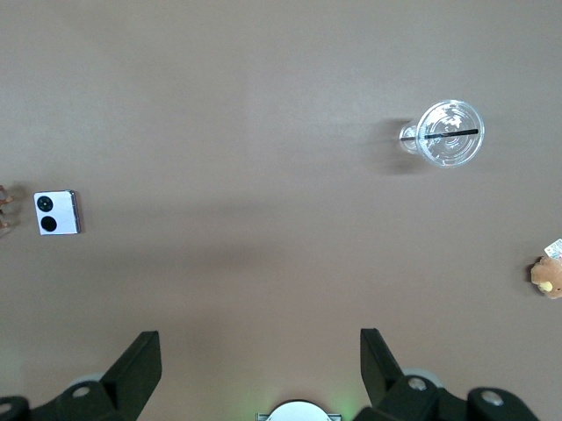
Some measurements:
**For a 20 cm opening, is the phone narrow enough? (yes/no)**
Yes

